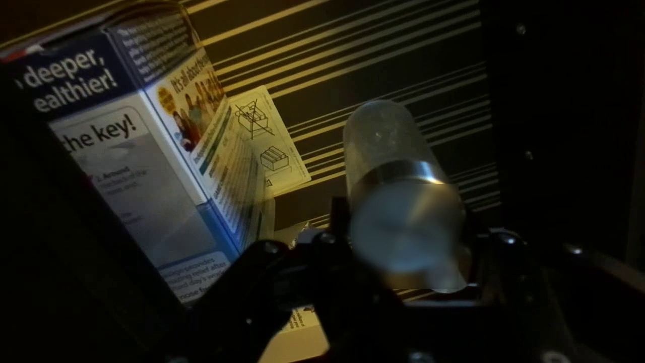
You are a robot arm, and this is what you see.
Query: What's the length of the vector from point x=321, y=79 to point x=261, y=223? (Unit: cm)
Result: 12.8
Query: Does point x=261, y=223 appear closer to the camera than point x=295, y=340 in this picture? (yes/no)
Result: yes
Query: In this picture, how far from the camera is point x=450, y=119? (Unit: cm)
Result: 33.3
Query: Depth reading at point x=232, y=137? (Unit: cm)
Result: 27.8
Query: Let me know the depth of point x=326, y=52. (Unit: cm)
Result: 29.7
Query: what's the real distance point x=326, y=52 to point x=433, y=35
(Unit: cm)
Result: 8.7
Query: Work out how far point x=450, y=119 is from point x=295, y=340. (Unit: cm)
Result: 30.7
